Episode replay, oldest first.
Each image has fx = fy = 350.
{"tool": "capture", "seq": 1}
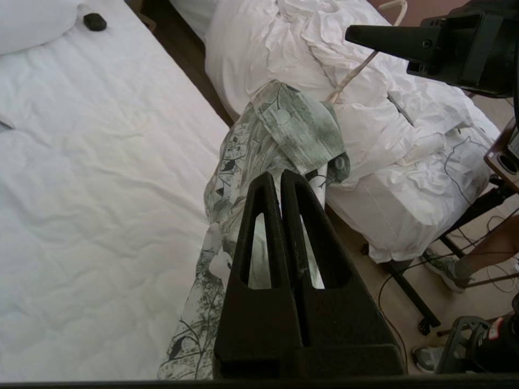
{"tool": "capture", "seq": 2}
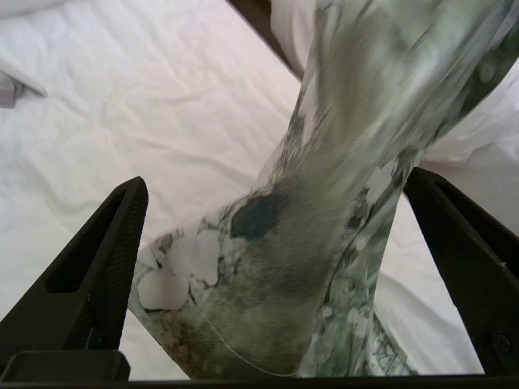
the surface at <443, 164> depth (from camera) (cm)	105
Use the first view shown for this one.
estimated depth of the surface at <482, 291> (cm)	192
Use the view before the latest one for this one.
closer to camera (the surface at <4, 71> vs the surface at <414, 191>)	surface at <4, 71>
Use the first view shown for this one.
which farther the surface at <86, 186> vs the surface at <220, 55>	surface at <220, 55>
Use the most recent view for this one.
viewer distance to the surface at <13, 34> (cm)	63
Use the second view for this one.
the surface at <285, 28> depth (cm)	120
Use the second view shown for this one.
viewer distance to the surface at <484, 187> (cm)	103
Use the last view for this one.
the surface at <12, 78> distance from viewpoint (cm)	57
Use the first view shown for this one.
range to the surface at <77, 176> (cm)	72
